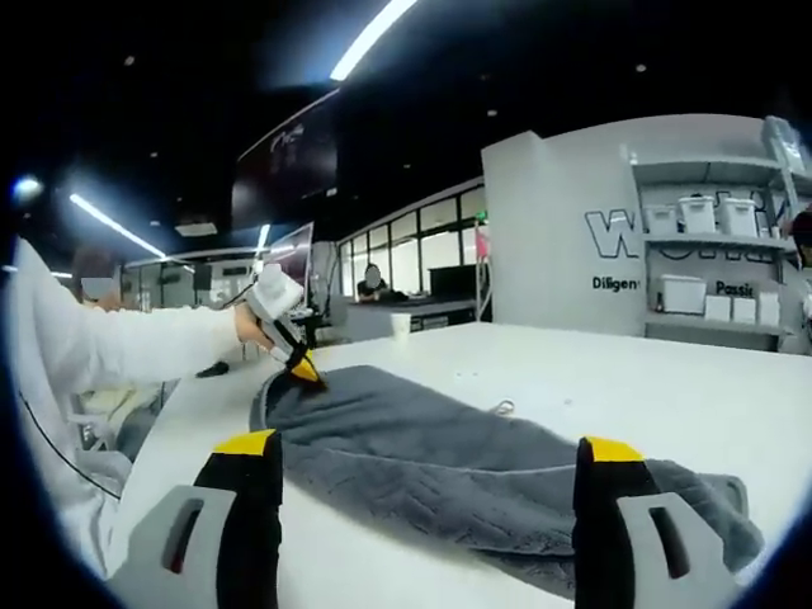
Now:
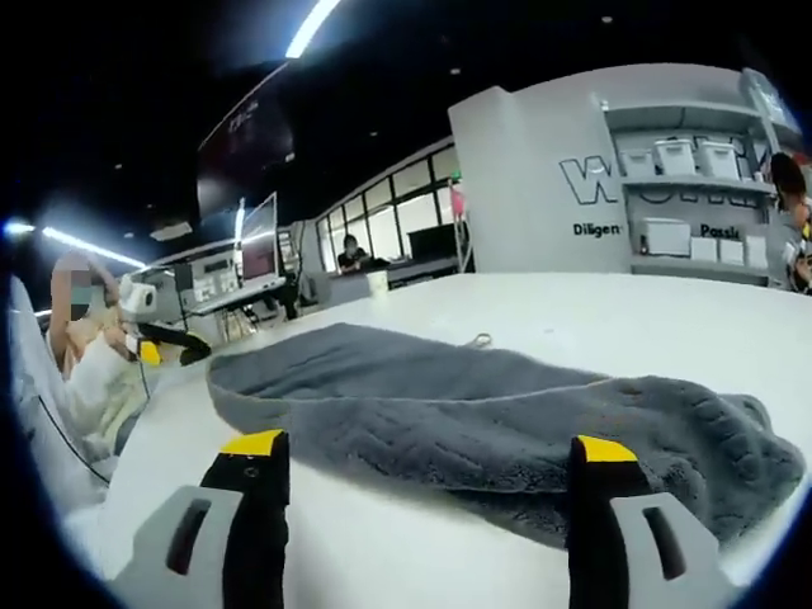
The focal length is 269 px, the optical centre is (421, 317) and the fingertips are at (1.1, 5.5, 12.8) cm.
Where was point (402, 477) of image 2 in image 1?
[440, 537]
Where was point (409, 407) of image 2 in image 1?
[445, 475]
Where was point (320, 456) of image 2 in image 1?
[362, 509]
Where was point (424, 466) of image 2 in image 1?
[462, 531]
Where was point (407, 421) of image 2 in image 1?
[448, 492]
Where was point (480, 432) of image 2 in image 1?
[507, 503]
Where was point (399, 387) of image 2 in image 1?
[428, 448]
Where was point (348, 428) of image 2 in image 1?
[392, 489]
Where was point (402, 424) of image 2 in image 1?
[444, 494]
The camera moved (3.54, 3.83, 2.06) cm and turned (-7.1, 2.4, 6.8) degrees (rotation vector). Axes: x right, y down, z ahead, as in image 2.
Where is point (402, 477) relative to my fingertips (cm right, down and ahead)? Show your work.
Same point in image 1: (440, 537)
Lens distortion: too large to triangulate
Depth ≈ 14.1 cm
Right of the camera ≈ -1.1 cm
Down from the camera ≈ 9.7 cm
Offset = (right, down, depth) - fingertips = (-1.1, 9.7, 14.1) - (1.1, 5.5, 12.8) = (-2.2, 4.2, 1.3) cm
Between the fingers? no
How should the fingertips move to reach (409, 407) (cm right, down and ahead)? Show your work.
Same point in image 1: (445, 475)
Lens distortion: too large to triangulate
Depth ≈ 19.6 cm
Right of the camera ≈ -0.9 cm
Down from the camera ≈ 6.9 cm
Offset = (right, down, depth) - fingertips = (-0.9, 6.9, 19.6) - (1.1, 5.5, 12.8) = (-2.0, 1.4, 6.8) cm
Between the fingers? no
